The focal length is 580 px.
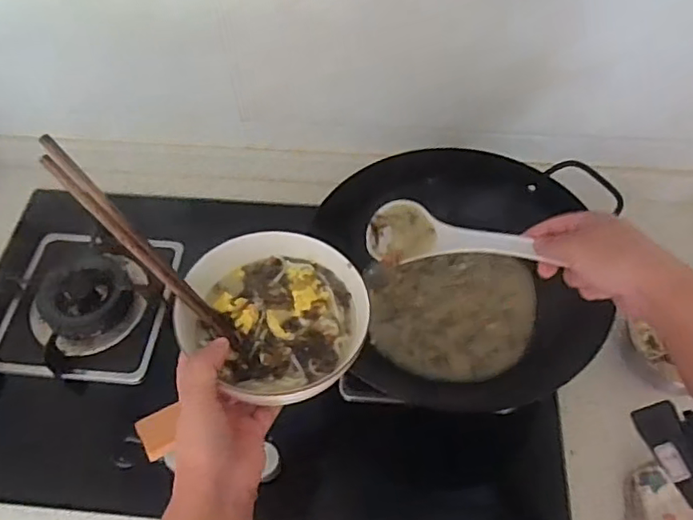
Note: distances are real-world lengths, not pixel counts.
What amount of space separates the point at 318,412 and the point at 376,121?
1.414 feet

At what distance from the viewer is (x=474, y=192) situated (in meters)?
0.663

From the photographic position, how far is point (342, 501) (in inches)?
33.25

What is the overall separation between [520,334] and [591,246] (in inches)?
9.37

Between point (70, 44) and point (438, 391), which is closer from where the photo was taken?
point (438, 391)

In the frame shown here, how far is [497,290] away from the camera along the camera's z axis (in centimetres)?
66.5

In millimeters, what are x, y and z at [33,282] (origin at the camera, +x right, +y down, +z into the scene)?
(-417, 30, 777)

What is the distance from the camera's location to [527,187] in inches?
27.10

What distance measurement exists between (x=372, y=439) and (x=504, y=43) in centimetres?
58.1

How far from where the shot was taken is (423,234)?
55.5cm

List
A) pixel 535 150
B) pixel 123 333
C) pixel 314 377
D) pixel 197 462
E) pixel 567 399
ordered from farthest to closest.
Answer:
pixel 535 150, pixel 123 333, pixel 567 399, pixel 314 377, pixel 197 462

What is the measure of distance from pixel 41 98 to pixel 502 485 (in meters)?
0.874

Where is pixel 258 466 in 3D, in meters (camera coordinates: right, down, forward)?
(-0.065, 0.151, 0.426)

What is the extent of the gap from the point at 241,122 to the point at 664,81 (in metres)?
0.573

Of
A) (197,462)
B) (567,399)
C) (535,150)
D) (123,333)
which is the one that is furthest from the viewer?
(535,150)

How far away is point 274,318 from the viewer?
47.7 cm

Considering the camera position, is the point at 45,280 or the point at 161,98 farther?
the point at 161,98

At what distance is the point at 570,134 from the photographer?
818 millimetres

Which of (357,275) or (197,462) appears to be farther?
(357,275)

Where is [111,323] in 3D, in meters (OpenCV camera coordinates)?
(-0.303, 0.082, 0.753)

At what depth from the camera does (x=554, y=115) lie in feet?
2.646

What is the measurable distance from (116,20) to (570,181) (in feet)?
2.039

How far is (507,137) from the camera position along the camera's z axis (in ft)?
2.741
